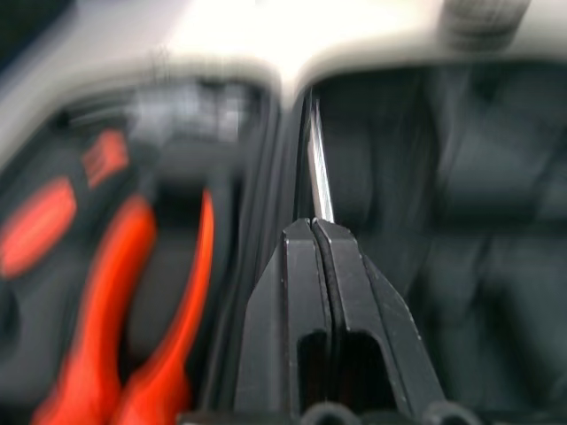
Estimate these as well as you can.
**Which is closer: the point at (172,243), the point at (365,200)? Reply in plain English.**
Pretty sure it's the point at (365,200).

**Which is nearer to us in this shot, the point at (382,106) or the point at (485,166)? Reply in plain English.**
The nearer one is the point at (485,166).

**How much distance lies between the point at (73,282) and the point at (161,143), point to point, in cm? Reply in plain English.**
7.7cm

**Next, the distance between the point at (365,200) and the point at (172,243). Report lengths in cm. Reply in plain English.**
It comes to 7.8cm.

